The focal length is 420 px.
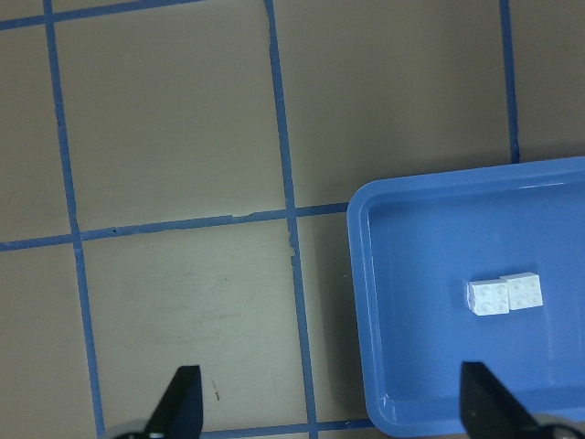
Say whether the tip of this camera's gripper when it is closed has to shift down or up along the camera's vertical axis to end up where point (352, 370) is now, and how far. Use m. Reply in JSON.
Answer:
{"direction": "down", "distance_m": 0.106}

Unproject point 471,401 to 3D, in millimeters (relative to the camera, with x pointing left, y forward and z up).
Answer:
(-57, 136, -58)

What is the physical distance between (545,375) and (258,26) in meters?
0.48

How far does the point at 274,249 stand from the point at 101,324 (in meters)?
0.21

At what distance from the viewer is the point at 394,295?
45.7 cm

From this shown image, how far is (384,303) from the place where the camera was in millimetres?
457

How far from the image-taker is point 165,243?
0.47m

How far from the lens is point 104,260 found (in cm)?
46.9

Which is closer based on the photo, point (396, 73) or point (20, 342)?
point (396, 73)

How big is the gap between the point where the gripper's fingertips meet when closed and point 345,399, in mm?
339

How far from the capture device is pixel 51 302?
0.47m

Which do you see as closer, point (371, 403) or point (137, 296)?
point (371, 403)

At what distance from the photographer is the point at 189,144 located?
45.8 cm

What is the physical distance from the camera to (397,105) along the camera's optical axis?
0.45 metres

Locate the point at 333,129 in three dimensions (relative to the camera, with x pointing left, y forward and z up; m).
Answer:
(-0.041, 0.452, 0.098)

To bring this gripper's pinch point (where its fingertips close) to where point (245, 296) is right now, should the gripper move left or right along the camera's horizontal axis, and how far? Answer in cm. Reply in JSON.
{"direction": "left", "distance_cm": 6.7}

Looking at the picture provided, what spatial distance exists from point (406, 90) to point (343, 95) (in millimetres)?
66

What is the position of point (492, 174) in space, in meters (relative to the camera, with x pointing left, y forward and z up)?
(-0.191, 0.411, 0.046)

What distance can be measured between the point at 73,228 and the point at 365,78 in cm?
35.7

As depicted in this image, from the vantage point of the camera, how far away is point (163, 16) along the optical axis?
1.482 feet

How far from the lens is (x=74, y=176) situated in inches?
18.33

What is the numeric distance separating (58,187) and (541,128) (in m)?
0.52

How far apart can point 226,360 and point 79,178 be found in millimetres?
258

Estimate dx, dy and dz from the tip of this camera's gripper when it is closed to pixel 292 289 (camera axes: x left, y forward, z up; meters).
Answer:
(0.015, 0.302, -0.017)

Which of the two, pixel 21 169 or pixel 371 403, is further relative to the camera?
pixel 21 169
